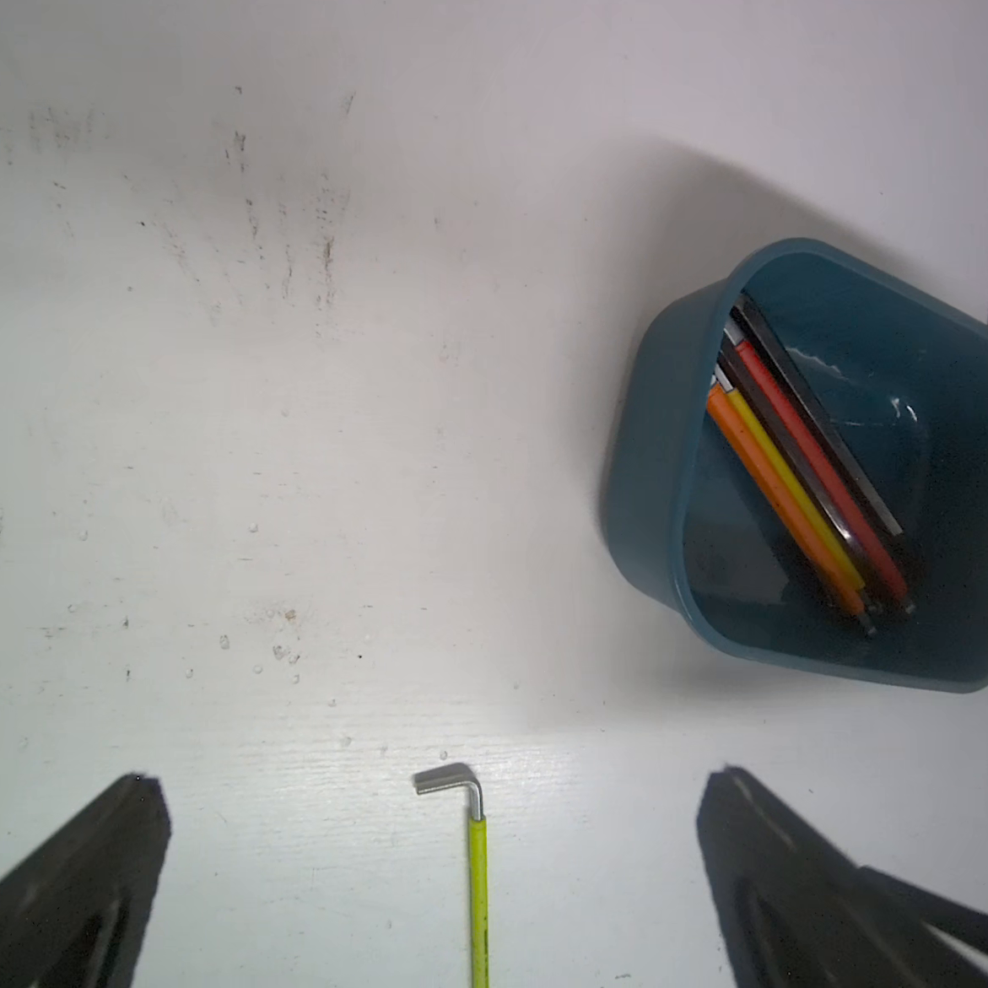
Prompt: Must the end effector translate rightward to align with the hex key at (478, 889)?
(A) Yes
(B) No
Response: A

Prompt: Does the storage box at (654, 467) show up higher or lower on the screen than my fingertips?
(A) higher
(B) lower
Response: A

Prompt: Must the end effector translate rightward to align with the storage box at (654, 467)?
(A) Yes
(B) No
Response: A

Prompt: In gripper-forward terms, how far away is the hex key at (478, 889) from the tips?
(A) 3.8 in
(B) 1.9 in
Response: A

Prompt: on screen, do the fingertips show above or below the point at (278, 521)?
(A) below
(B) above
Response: A

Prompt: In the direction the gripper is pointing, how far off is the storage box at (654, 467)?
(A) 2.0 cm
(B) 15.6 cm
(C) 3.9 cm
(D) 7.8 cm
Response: B

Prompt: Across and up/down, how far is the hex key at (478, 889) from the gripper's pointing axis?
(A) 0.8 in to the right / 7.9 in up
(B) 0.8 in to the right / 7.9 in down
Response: B

